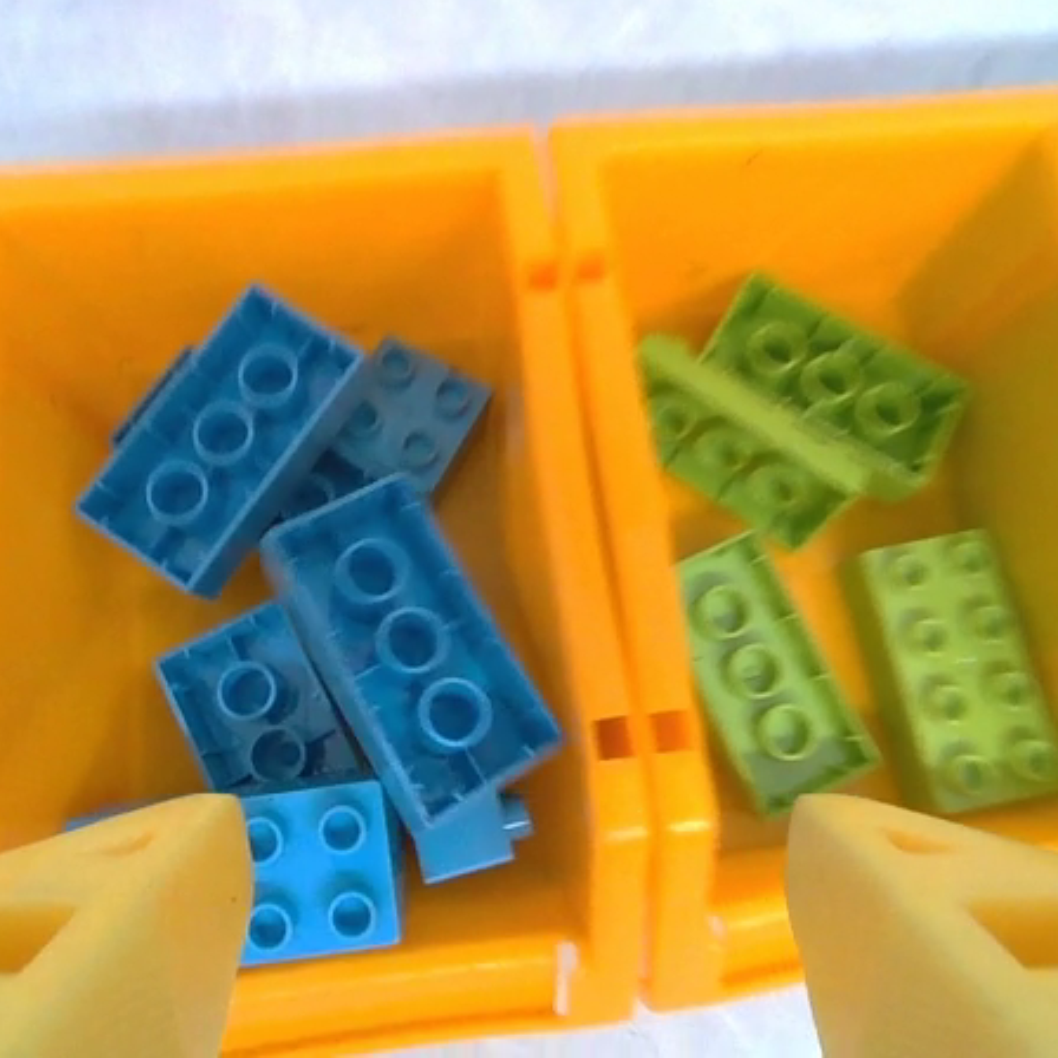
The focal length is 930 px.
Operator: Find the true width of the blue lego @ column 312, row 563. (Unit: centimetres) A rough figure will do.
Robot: 4 cm.
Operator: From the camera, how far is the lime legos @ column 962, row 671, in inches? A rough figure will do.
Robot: 9 in.
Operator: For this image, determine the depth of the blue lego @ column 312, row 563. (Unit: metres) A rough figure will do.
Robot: 0.19 m.
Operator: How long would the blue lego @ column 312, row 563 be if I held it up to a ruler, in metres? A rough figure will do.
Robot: 0.06 m.
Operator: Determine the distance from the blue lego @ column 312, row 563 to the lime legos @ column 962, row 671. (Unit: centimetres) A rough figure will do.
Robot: 15 cm.
